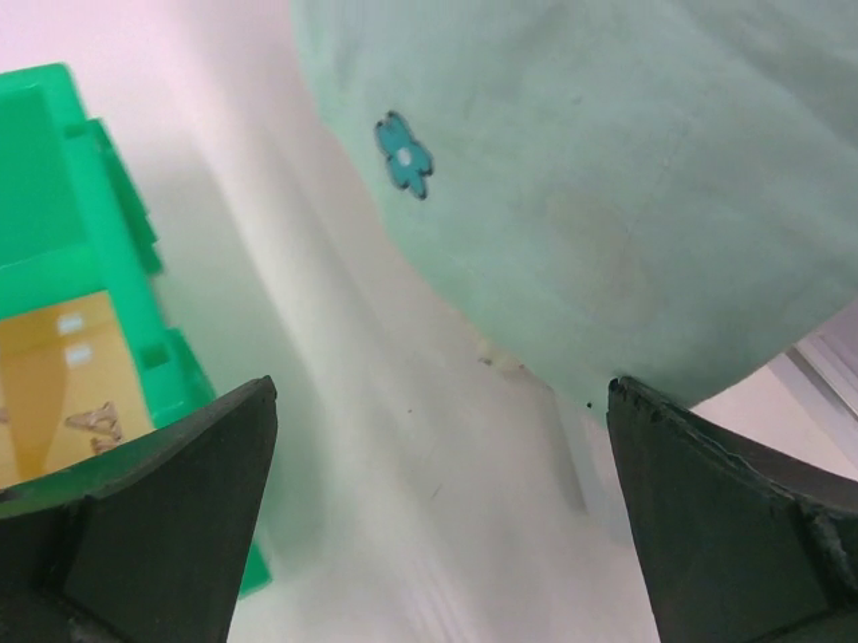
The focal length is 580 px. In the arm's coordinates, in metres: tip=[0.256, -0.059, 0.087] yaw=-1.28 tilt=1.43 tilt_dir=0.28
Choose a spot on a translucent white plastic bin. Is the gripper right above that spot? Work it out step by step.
Translucent white plastic bin: pixel (431, 536)
Where the gripper would land: (421, 475)
Gap right in the picture ≈ 0.003 m
Gap up in the picture ≈ -0.022 m
Picture right, in the arm's axes = (cos(yaw), sin(yaw)) = (cos(-1.28), sin(-1.28)) = (0.287, -0.958)
Picture up, in the arm's axes = (-sin(yaw), cos(yaw)) = (0.958, 0.287)
Move = gap right * picture right + gap up * picture up = 0.003 * (0.287, -0.958) + (-0.022) * (0.958, 0.287) = (-0.020, -0.009) m
Target = tip + move = (0.256, -0.059) + (-0.020, -0.009) = (0.236, -0.068) m
Distance to move = sqrt((-0.020)^2 + (-0.009)^2) = 0.022 m
Lined up (within 0.02 m)? 0.022 >= 0.02, so no
